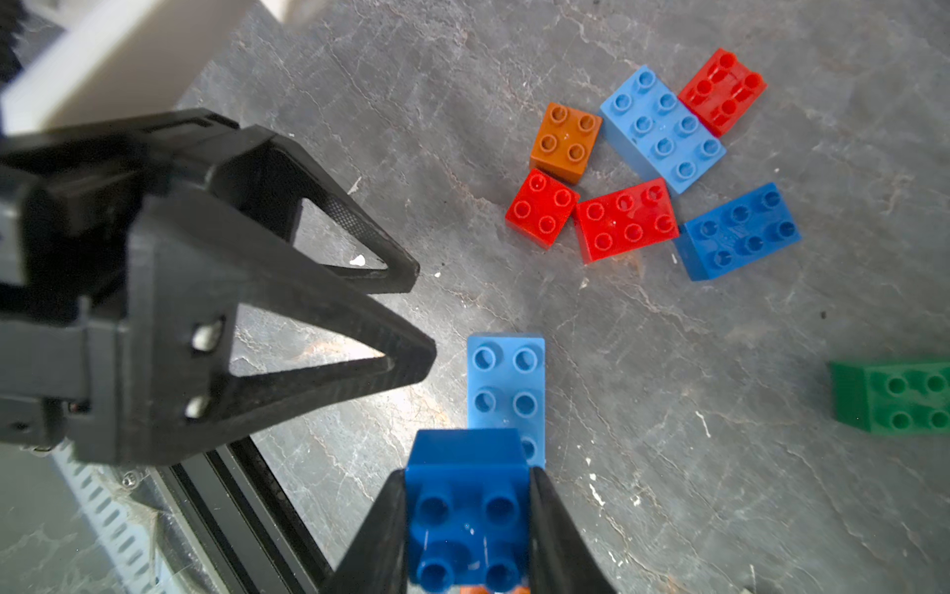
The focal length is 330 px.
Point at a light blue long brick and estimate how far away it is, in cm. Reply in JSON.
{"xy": [506, 381], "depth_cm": 13.5}
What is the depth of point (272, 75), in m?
0.24
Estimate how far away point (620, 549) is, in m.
0.20
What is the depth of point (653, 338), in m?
0.20
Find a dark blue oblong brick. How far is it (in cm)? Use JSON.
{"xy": [737, 232], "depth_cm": 17.7}
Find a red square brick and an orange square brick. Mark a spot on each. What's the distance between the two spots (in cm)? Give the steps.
Red square brick: pixel (539, 207), depth ≈ 19.0 cm
Orange square brick: pixel (566, 142), depth ≈ 18.9 cm
Gap in the image plane ≈ 3.8 cm
Depth gap = 19.0 - 18.9 = 0.1 cm
Total distance = √(gap in the image plane² + depth gap²) = √(3.8² + 0.1²) = 3.8 cm
